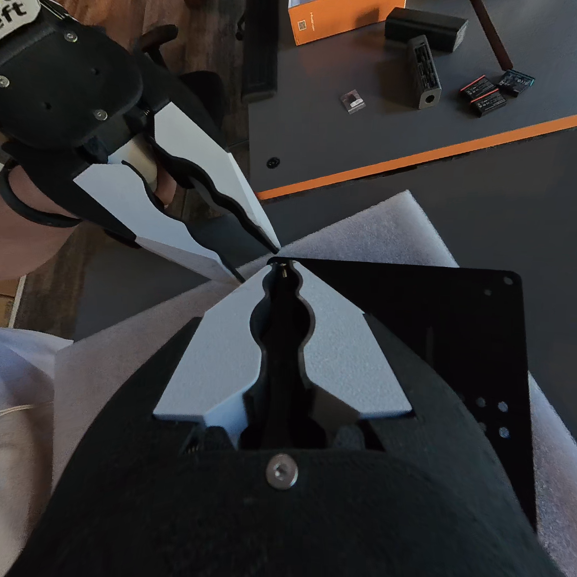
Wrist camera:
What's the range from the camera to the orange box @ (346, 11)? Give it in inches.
about 27 in

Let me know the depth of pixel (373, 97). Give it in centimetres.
about 63 cm

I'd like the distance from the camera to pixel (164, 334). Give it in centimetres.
about 18 cm

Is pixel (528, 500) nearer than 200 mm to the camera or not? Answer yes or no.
yes

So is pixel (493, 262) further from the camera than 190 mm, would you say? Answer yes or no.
no

